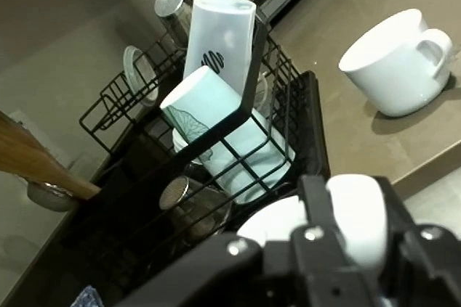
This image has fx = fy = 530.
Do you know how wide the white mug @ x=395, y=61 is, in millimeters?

88

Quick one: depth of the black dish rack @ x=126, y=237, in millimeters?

599

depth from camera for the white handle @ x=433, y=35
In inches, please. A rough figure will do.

18

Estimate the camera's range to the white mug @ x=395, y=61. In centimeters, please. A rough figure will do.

48

